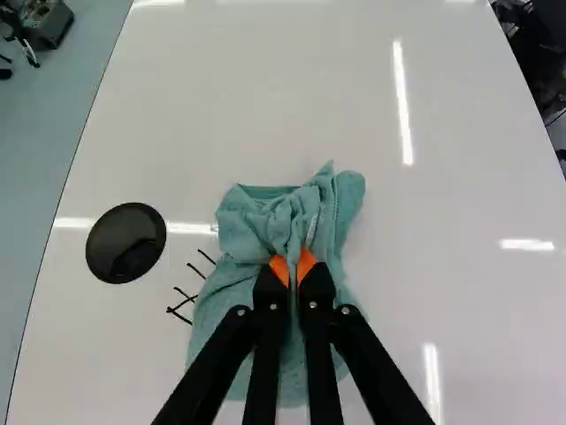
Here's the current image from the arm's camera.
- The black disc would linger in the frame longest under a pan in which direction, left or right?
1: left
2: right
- 1: left
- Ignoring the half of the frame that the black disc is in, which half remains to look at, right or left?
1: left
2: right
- 2: right
